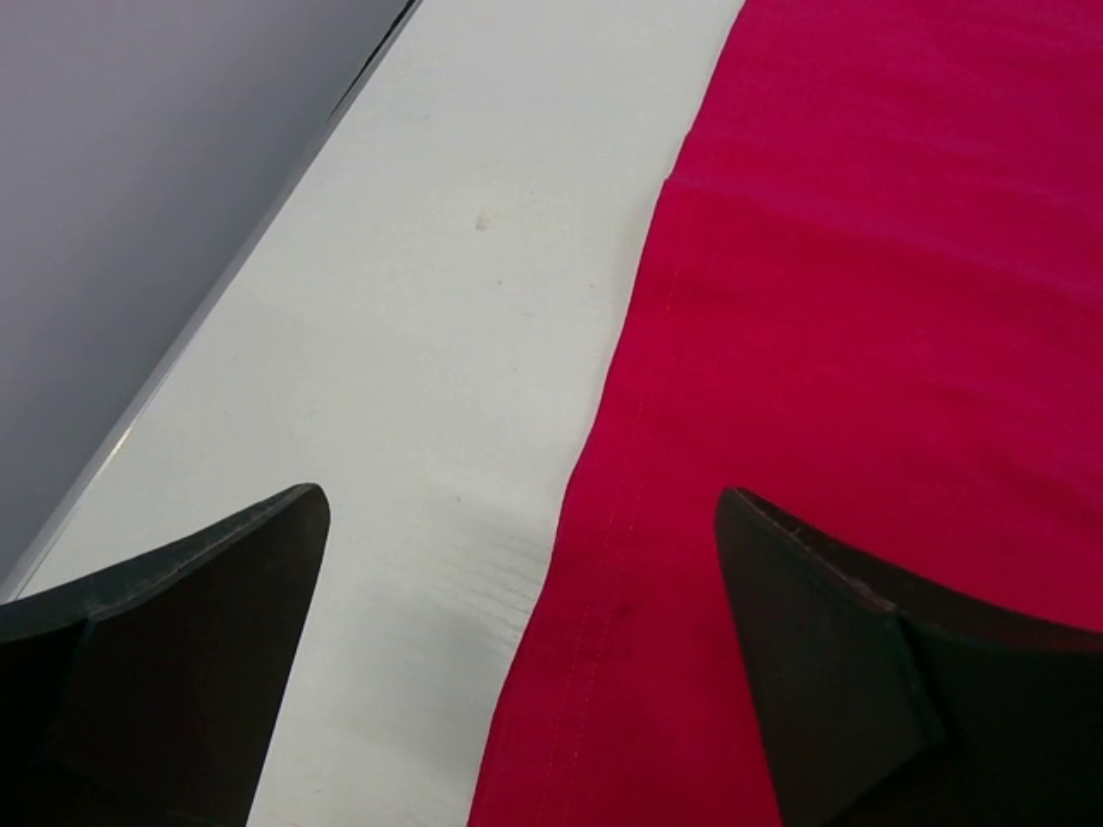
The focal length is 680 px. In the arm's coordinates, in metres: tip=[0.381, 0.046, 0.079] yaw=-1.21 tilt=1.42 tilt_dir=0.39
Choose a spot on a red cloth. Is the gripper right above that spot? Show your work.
Red cloth: pixel (864, 336)
Going straight down, the gripper lands at: (561, 586)
Error right in the picture ≈ 0.100 m
Error up in the picture ≈ 0.073 m
Picture right, in the arm's axes = (cos(yaw), sin(yaw)) = (cos(-1.21), sin(-1.21)) = (0.353, -0.936)
Picture up, in the arm's axes = (-sin(yaw), cos(yaw)) = (0.936, 0.353)
Move = error right · picture right + error up · picture up = 0.100 · (0.353, -0.936) + 0.073 · (0.936, 0.353) = (0.104, -0.068) m
Target = tip + move = (0.381, 0.046) + (0.104, -0.068) = (0.485, -0.022) m
Distance to move = √(0.104² + (-0.068)²) = 0.124 m
Lined up (within 0.02 m)? 0.124 ≥ 0.02, so no
